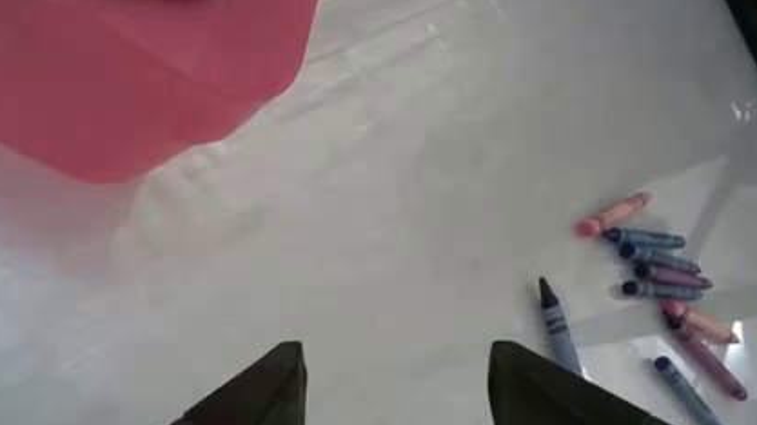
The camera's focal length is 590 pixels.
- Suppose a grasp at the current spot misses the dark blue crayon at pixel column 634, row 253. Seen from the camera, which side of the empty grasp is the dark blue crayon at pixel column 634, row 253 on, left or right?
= right
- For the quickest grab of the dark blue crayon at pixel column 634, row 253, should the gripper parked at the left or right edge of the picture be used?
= right
